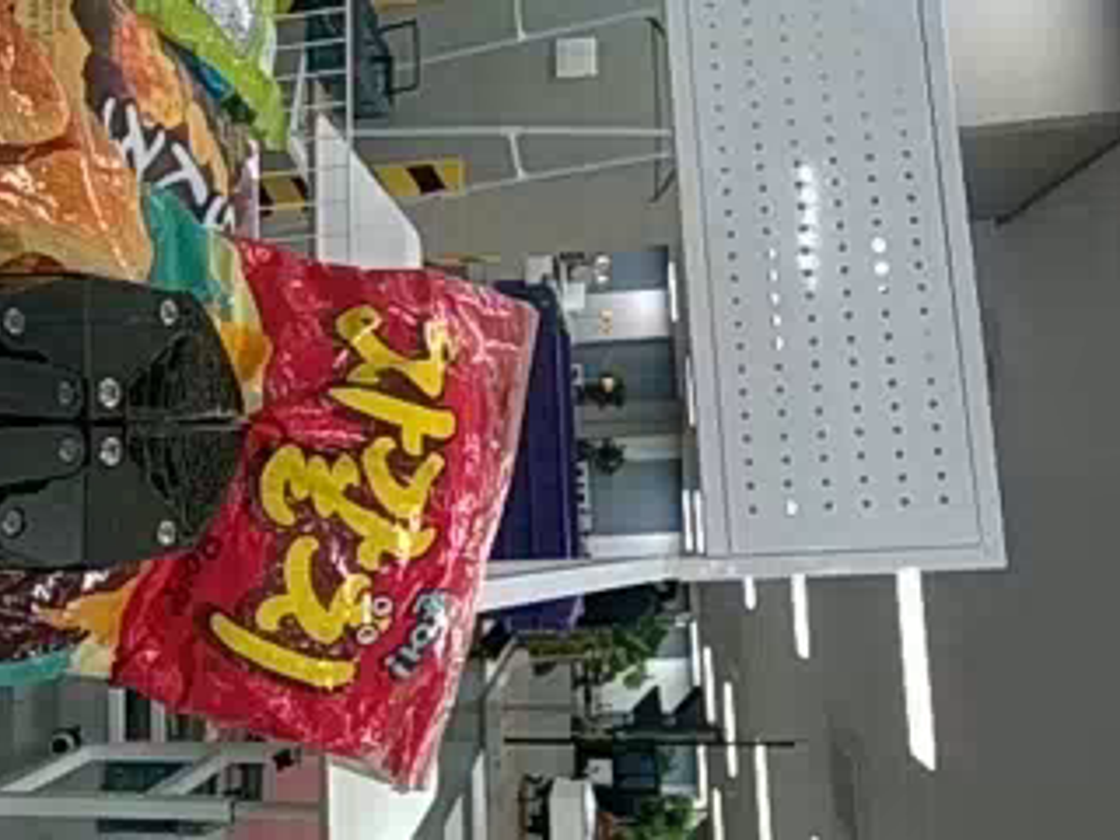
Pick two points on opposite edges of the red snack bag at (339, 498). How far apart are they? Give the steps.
Real size ≈ 15.5 cm
Endpoints: (263, 734), (414, 272)
Size in the image = √((414 − 263)² + (734 − 272)²) = 486 px
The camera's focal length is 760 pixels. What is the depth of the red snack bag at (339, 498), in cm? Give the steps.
Depth = focal length × real size / size in the image = 760 × 15.5 / 486 = 24.2 cm
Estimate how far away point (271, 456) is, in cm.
23.5
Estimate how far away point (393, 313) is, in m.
0.250
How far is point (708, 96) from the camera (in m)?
0.547
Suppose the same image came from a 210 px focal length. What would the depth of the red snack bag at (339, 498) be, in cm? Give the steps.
Depth = focal length × real size / size in the image = 210 × 15.5 / 486 = 6.7 cm
